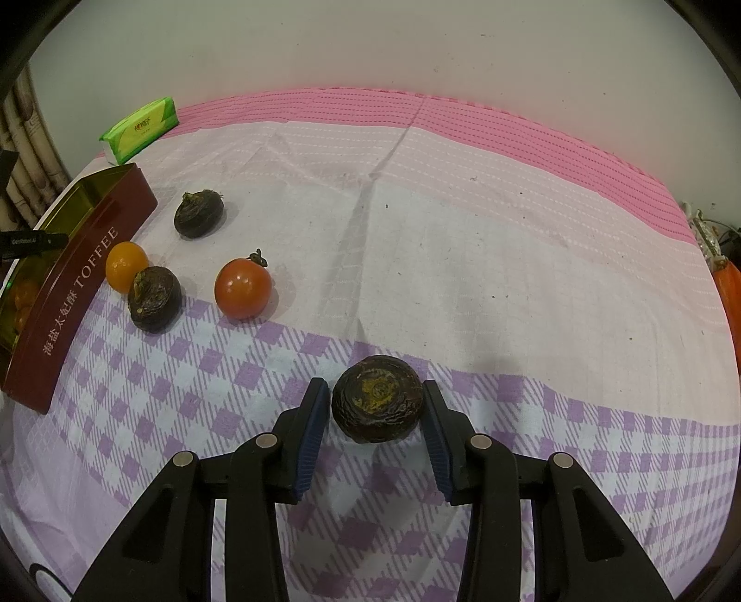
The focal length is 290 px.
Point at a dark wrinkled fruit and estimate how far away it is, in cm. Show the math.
Position in the image: (376, 396)
Opposite edges: (332, 398), (422, 398)
Size in the image = 422 - 332 = 90 px
True size ≈ 3.5 cm
Depth = focal length × true size / size in the image = 290 × 3.5 / 90 = 11.3 cm
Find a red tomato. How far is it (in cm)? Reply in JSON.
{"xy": [243, 287], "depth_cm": 12.8}
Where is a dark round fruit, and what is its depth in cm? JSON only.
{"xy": [199, 212], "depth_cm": 16.5}
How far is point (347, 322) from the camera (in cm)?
14.1
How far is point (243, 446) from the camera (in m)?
0.073
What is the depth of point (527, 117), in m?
0.307
